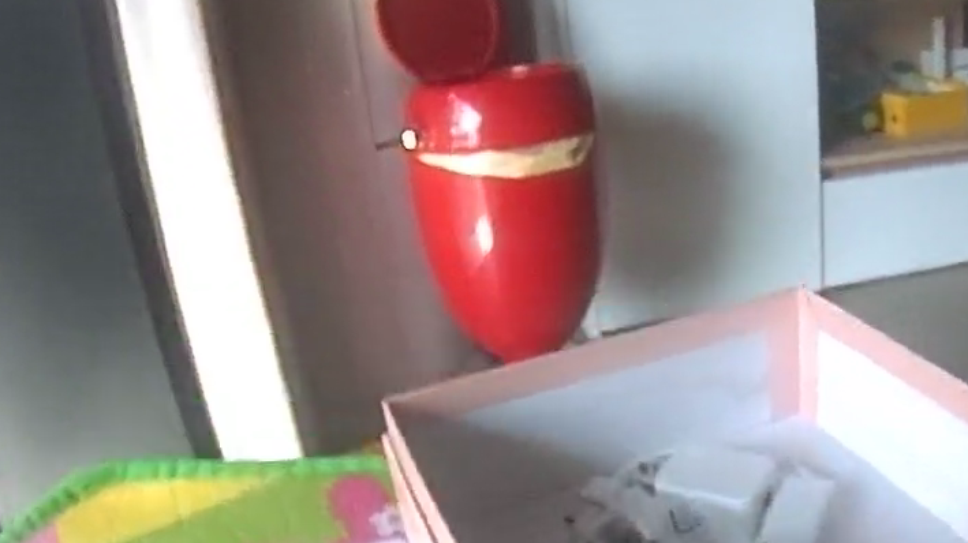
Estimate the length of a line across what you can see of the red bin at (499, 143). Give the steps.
Real size ≈ 23.7 cm
Edge pixels: (409, 166), (594, 131)
Size in pixels = √((594 − 409)² + (166 − 131)²) = 188 px
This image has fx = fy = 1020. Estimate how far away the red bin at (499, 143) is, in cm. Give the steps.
Depth = focal length × real size ÷ size in pixels = 1020 × 23.7 ÷ 188 = 128.6 cm
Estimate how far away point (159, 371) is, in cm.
119.6
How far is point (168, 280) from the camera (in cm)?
115.0
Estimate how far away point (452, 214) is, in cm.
125.7
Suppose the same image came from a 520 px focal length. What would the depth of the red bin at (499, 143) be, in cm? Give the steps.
Depth = focal length × real size ÷ size in pixels = 520 × 23.7 ÷ 188 = 65.6 cm
